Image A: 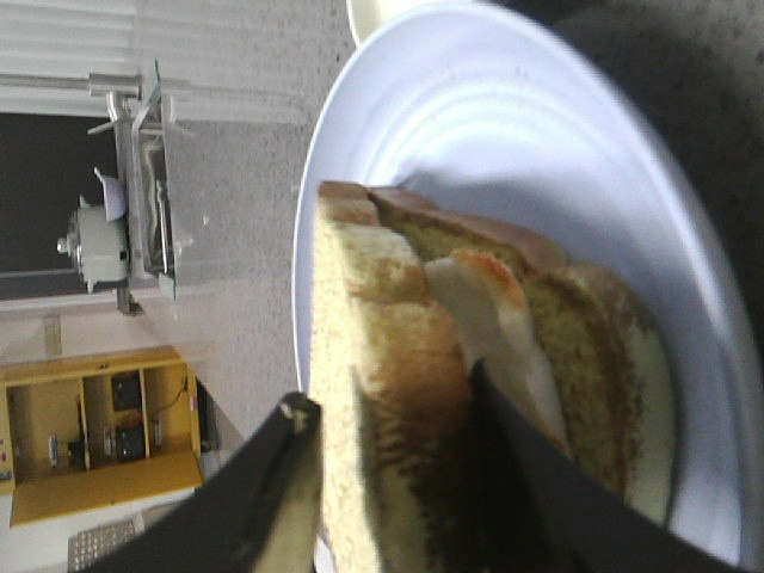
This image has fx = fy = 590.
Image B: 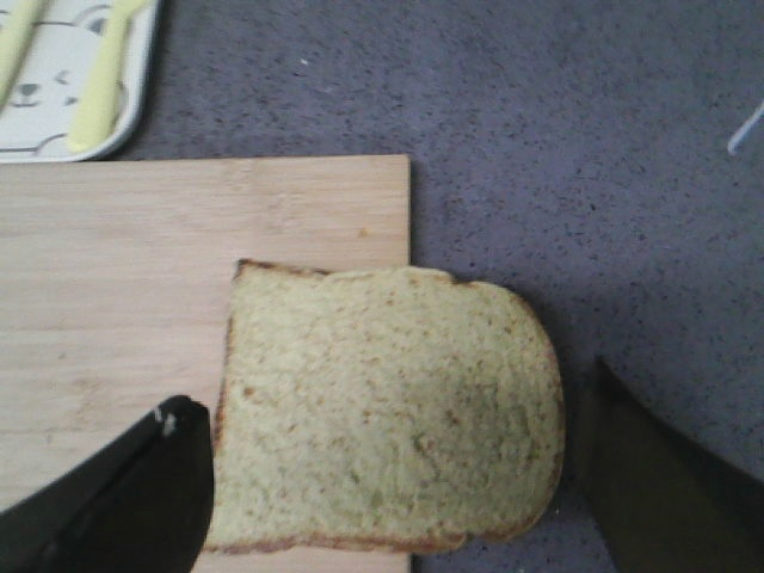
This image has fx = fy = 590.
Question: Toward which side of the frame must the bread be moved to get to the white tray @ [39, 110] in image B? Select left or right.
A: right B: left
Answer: B

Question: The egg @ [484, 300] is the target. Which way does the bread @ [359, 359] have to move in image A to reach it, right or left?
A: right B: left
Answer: A

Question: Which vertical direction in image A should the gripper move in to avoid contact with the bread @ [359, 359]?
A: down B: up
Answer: A

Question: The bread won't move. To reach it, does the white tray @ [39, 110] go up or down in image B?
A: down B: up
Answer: A

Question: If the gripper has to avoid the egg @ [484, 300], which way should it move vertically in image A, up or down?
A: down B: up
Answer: A

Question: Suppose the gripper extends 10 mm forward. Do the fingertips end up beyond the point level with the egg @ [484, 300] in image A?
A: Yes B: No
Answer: B

